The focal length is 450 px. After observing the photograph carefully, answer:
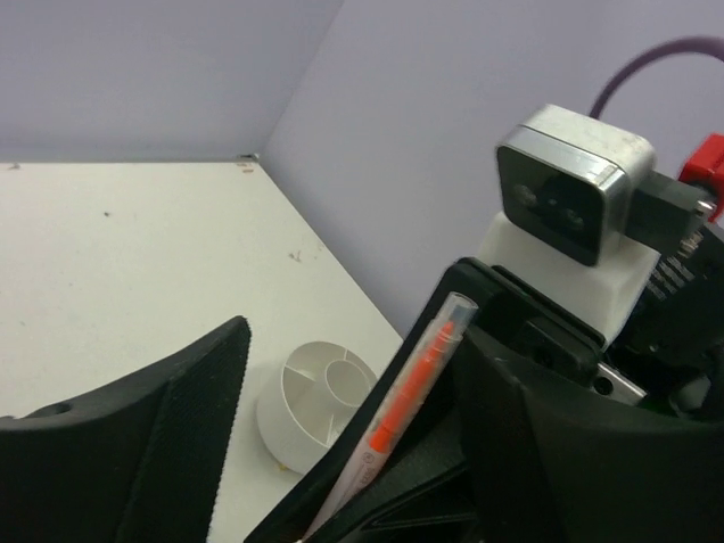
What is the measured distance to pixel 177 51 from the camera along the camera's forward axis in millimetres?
679

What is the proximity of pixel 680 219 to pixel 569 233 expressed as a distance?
30mm

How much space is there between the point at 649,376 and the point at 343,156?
758mm

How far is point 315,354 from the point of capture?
22.35 inches

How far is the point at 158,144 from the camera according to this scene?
2.621 ft

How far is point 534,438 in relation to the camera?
7.9 centimetres

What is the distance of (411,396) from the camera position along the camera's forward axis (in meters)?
0.14

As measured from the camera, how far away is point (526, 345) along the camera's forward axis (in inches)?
5.40

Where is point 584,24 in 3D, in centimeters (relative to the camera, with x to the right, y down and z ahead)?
(31.4, -34.8, 61.6)

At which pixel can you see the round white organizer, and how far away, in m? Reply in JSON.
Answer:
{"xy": [282, 426], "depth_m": 0.489}

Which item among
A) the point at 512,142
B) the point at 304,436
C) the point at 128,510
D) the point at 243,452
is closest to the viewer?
the point at 128,510

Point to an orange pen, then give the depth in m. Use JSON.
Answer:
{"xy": [409, 397], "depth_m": 0.137}

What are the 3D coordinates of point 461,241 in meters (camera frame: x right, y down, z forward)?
(0.176, -0.052, 0.780)

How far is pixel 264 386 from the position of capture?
54.9cm

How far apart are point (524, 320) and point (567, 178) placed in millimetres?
50

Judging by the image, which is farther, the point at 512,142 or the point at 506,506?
the point at 512,142

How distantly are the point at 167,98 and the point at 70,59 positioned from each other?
0.16 meters

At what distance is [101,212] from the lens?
0.64m

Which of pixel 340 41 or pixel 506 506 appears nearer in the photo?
pixel 506 506
